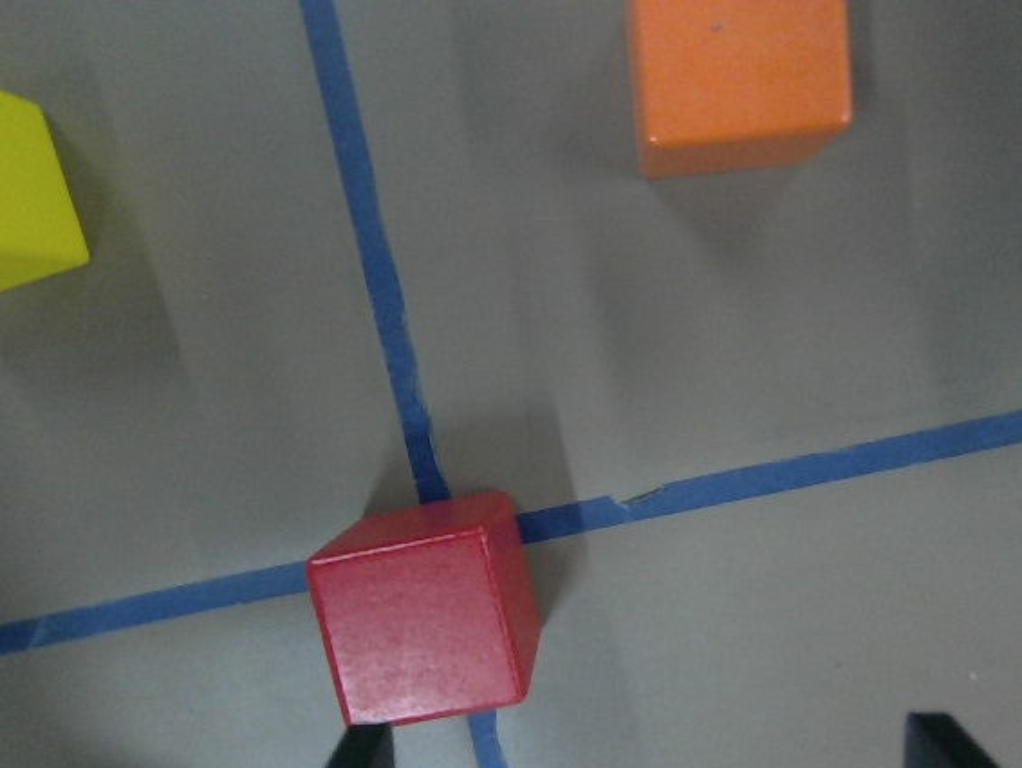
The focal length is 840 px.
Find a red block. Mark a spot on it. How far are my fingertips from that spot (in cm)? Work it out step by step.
Where the fingertips would meet: pixel (643, 736), depth ≈ 16.0 cm
Red block: pixel (423, 591), depth ≈ 21.7 cm
Ahead = object depth - fingertip depth = 21.7 - 16.0 = 5.7 cm
Right of the fingertips ≈ -5.3 cm
Down from the fingertips ≈ -1.7 cm
Total distance = √(ahead² + right² + down²) = √(5.7² + (-5.3)² + (-1.7)²) = 8.0 cm
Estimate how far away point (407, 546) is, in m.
0.216
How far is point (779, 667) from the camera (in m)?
0.267
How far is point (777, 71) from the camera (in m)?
0.198
